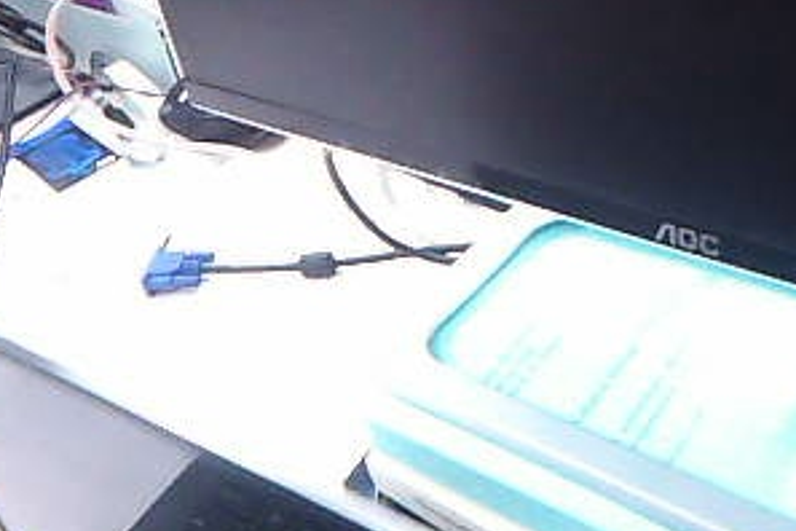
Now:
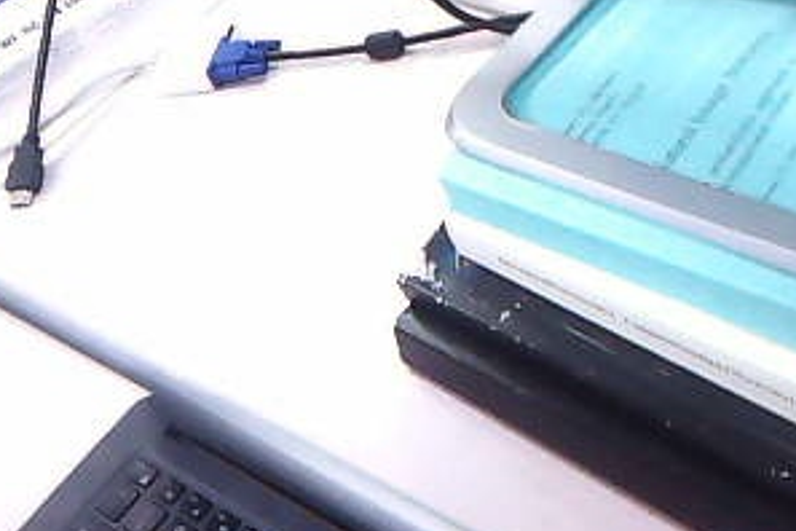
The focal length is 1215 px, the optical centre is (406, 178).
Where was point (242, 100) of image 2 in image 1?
[176, 308]
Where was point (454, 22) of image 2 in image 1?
[384, 248]
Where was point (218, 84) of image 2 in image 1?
[152, 293]
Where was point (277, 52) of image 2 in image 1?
[211, 265]
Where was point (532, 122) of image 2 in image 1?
[454, 365]
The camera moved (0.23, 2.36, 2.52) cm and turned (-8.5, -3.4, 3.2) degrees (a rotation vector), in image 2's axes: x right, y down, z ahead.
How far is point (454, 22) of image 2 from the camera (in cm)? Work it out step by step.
Same point in image 1: (384, 248)
Lens distortion: small
With the camera's turn undone = (384, 248) rotated by (8.5, 3.4, -3.2) degrees = (455, 66)
Parallax in y = 66 − 22 = 44 px
Pixels from centre = 66 − 178 = -112 px
Depth = (focal length × move down − pixels from centre × move ahead) ÷ parallax = (1215 × 2.36 − (-112) × 2.52) ÷ 44 = (2867.4 − (-282.24)) ÷ 44 = 3149.64 ÷ 44 = 71.6 cm
